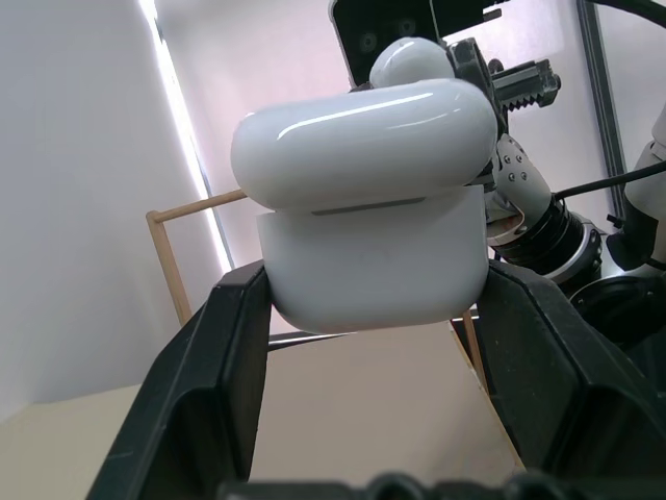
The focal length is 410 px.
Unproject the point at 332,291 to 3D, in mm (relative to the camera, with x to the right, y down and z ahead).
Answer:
(0, 9, 90)

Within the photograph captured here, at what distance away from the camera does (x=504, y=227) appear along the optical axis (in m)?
0.29

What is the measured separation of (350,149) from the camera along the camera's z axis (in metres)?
0.07

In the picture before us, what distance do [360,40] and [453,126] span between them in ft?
0.40

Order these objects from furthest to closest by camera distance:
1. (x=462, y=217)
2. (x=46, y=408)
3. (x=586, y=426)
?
(x=46, y=408), (x=462, y=217), (x=586, y=426)

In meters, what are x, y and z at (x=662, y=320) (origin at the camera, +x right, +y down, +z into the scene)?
(0.240, 0.050, 0.293)

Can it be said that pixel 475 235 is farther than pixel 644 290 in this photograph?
No

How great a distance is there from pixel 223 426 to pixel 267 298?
0.04 meters

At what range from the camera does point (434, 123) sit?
7.0 cm

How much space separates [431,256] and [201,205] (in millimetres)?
898

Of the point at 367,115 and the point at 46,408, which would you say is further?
the point at 46,408

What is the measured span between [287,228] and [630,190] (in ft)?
1.00

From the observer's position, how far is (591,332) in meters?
0.07

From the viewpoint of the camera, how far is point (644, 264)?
293mm

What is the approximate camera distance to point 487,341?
90 mm

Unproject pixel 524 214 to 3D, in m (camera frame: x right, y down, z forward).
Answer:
(0.132, -0.026, 0.279)

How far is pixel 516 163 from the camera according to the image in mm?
272

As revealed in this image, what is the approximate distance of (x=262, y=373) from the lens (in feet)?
0.29

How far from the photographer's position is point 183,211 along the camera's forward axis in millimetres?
912

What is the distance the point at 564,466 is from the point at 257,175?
0.237 feet

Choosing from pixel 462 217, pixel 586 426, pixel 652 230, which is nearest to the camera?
pixel 586 426

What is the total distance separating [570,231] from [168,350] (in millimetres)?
297

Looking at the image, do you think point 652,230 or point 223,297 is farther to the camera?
point 652,230
